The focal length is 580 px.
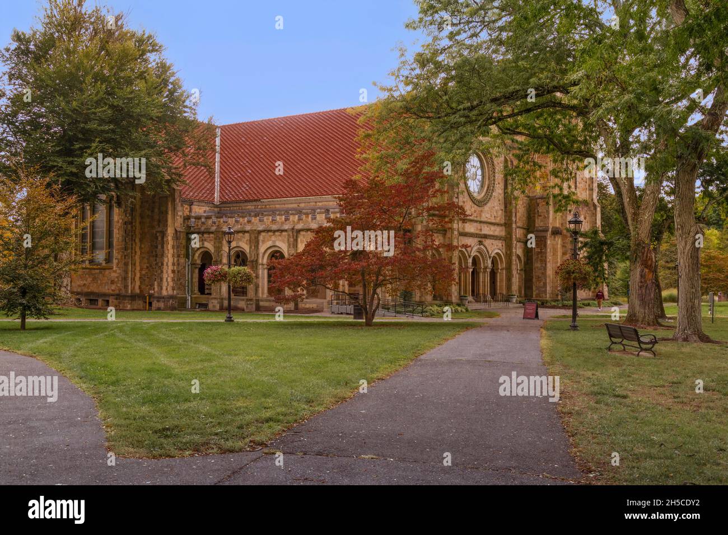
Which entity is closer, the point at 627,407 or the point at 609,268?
the point at 627,407

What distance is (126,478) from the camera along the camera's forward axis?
5426 mm

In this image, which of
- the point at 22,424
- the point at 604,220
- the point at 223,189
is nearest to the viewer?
the point at 22,424

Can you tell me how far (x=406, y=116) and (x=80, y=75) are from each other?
1622 centimetres

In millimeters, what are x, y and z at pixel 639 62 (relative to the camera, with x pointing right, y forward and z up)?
(5546, 11703, 4127)

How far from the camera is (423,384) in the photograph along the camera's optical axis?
10.2 meters

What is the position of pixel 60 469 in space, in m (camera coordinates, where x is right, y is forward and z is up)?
(-2.97, 5.70, -1.98)

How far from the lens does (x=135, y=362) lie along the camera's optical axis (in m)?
12.0

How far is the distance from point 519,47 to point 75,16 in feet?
79.1

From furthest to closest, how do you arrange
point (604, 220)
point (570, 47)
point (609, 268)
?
point (604, 220)
point (609, 268)
point (570, 47)

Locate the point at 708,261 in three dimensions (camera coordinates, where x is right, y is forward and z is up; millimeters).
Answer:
(23098, 39062, 432)

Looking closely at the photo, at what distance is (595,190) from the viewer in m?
44.0

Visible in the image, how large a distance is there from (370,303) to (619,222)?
48.8 feet

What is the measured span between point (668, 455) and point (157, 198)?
31.8 m

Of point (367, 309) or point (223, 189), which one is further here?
point (223, 189)

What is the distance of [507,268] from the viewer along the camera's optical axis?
38500mm

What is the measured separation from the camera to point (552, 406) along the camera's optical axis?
8.63 m

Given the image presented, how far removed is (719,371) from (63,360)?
13597 mm

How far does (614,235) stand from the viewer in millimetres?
26969

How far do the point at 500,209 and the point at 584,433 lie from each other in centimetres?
3286

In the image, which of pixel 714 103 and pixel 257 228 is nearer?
pixel 714 103

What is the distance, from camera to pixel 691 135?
47.6 ft

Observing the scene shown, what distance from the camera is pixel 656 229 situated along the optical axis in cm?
2714
